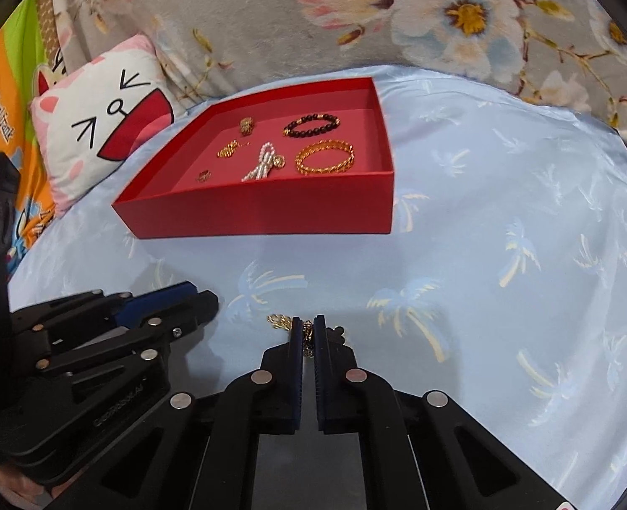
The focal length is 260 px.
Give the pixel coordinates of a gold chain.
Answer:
(278,322)

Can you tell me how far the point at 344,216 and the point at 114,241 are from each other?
0.254m

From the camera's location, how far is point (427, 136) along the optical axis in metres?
0.239

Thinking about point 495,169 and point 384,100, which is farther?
point 384,100

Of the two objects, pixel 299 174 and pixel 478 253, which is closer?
pixel 478 253

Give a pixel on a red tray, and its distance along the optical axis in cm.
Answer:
[266,215], 17.3 cm

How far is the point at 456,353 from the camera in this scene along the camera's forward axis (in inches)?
4.41

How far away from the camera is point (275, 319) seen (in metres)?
0.144

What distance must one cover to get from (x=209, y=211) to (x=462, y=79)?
16.61 inches

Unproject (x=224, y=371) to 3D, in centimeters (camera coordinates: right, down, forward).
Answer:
(-4.9, 6.4, 12.6)

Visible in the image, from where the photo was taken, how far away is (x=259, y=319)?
0.145m

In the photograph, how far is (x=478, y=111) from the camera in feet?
0.792

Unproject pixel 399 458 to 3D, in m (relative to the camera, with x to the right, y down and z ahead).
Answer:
(0.020, 0.047, 0.044)

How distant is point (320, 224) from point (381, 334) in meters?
0.083

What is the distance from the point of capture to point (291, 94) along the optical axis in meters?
0.310

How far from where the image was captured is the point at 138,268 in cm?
19.4

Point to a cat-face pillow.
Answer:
[102, 122]

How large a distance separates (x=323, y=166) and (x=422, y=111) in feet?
0.540

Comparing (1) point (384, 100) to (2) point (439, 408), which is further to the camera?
(1) point (384, 100)

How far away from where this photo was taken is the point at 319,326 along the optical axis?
0.373ft
